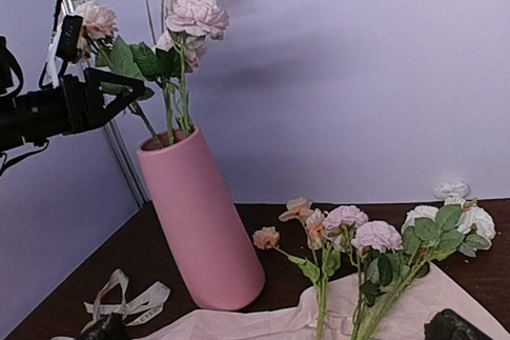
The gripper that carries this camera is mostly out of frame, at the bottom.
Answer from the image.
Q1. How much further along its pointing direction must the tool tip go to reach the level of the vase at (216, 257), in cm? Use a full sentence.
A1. The forward offset of the vase at (216, 257) from the gripper's fingertips along the gripper's axis is 29.9 cm.

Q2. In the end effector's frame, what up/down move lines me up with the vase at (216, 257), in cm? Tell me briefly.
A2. You'd move 23.2 cm down.

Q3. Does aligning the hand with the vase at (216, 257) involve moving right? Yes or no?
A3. No

